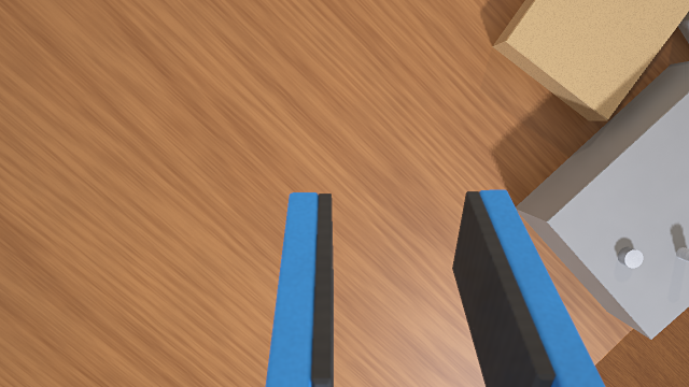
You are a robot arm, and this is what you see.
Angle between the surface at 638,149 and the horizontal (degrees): 0
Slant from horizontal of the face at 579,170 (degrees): 90
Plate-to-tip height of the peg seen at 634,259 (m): 0.008
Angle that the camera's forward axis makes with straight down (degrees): 9
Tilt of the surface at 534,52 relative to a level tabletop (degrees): 0
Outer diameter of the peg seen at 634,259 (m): 0.014
